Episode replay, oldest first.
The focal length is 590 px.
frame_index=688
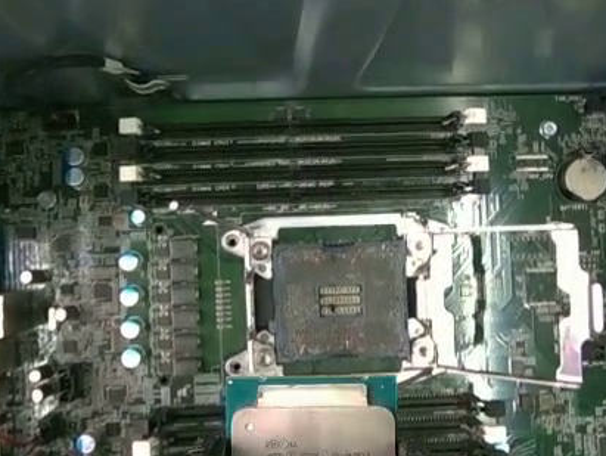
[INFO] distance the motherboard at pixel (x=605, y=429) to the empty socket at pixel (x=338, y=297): 136 millimetres
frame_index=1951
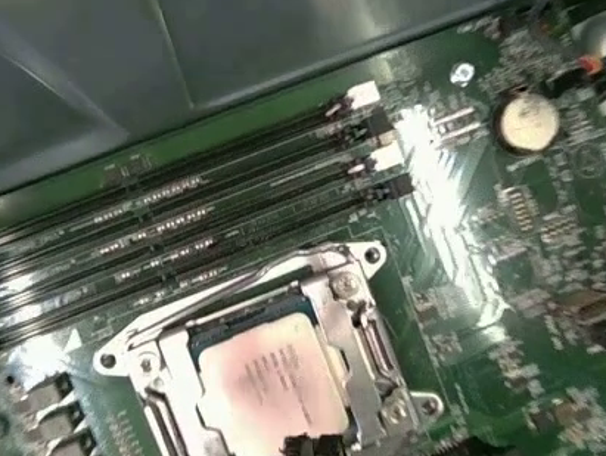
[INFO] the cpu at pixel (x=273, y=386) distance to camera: 188 millimetres
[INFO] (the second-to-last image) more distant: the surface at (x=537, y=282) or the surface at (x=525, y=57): the surface at (x=537, y=282)
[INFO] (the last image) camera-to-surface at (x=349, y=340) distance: 193 millimetres
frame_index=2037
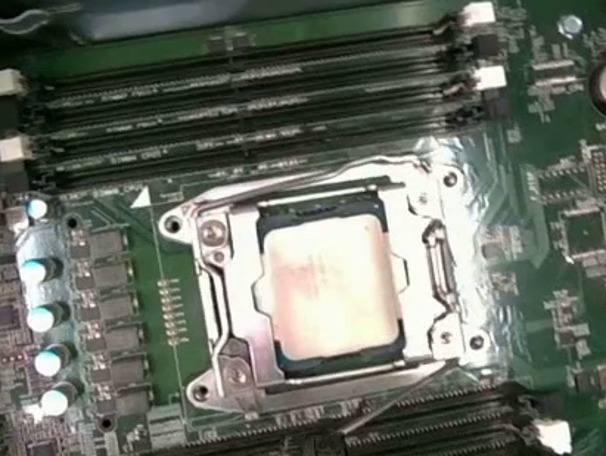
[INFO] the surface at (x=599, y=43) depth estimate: 209 millimetres
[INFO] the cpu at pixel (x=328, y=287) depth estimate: 188 millimetres
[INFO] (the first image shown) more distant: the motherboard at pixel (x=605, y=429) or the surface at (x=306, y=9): the motherboard at pixel (x=605, y=429)
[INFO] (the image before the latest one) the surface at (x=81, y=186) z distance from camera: 188 millimetres
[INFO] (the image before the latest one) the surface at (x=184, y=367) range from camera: 186 millimetres
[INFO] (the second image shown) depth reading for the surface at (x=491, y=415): 206 millimetres
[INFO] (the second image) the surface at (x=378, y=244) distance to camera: 200 millimetres
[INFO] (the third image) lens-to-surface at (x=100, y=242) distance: 182 millimetres
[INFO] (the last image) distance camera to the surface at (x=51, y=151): 179 millimetres
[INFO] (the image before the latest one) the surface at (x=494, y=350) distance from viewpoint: 206 millimetres
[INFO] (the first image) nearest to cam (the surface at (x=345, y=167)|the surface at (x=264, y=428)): the surface at (x=264, y=428)
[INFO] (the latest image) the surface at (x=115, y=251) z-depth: 182 millimetres
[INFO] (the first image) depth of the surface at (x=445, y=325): 257 millimetres
